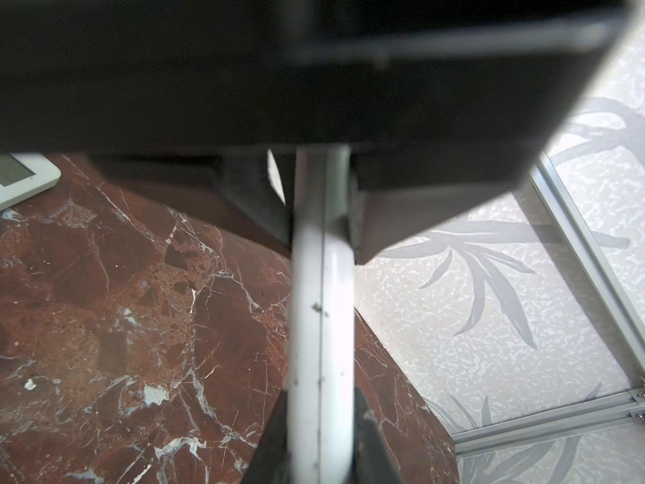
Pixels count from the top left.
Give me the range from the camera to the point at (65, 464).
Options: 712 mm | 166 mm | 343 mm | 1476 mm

166 mm

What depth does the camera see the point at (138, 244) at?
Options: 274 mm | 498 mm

274 mm

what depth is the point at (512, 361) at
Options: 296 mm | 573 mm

573 mm

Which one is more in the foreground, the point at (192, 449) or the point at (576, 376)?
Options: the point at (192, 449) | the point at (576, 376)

the point at (192, 449)

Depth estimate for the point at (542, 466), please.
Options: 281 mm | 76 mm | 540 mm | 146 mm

540 mm

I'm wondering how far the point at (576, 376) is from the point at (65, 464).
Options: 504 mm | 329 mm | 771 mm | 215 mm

771 mm

